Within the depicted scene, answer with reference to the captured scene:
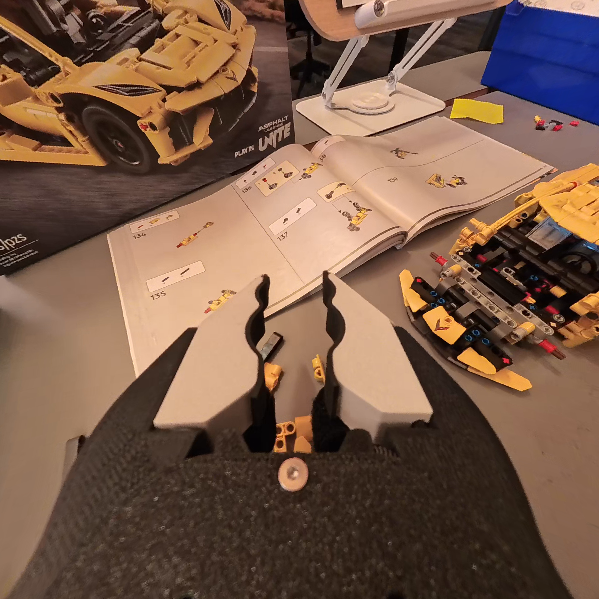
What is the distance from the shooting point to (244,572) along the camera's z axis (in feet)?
0.13

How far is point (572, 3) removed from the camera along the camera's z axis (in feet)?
1.27

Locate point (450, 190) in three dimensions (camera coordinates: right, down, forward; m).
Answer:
(0.178, -0.128, 0.297)

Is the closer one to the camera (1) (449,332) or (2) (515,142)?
(1) (449,332)

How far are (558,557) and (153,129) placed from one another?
44.2cm

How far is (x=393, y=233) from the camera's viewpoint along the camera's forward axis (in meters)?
0.23

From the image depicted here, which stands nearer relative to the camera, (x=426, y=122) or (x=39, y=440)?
(x=39, y=440)

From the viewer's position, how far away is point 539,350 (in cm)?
19.6

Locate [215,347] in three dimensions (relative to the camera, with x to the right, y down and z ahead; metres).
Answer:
(-0.028, 0.016, 0.085)

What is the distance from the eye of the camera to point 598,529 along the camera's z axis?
0.14 meters

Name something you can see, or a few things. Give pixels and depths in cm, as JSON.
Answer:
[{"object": "white stand", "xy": [372, 103], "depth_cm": 42.7}, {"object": "yellow paper", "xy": [476, 111], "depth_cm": 41.7}, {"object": "open instruction booklet", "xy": [259, 226], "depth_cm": 27.3}, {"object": "blue bin", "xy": [547, 58], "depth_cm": 38.9}]

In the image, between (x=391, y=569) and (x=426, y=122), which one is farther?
(x=426, y=122)

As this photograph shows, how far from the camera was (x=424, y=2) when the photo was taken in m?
0.27

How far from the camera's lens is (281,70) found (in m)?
0.30

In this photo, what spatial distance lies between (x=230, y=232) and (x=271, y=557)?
0.893 feet

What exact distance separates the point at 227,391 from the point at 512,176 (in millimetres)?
420

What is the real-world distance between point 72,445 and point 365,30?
1.544 ft

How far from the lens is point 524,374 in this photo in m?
0.19
